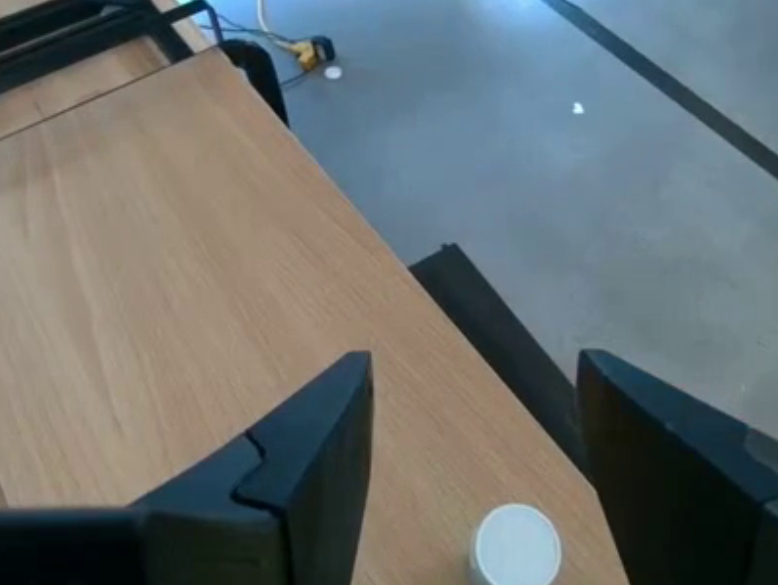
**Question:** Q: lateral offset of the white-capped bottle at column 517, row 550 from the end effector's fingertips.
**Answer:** Right: 1.7 cm

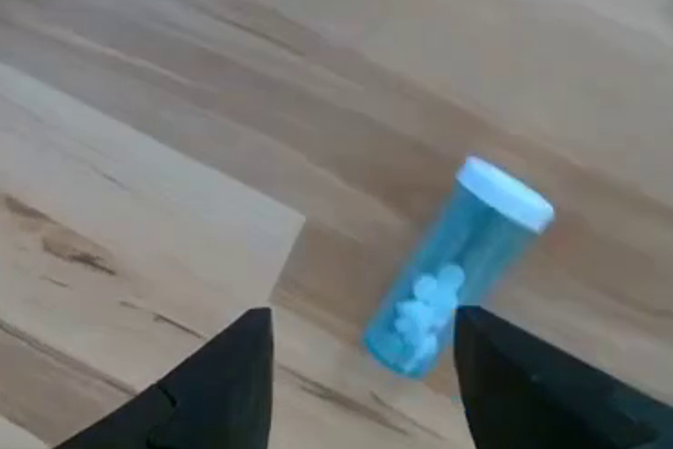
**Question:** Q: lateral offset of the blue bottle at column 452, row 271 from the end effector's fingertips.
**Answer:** Right: 2.9 cm

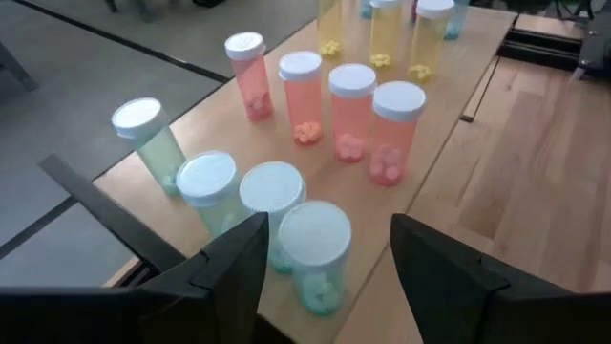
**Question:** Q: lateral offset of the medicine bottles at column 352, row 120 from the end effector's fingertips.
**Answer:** Right: 1.7 cm

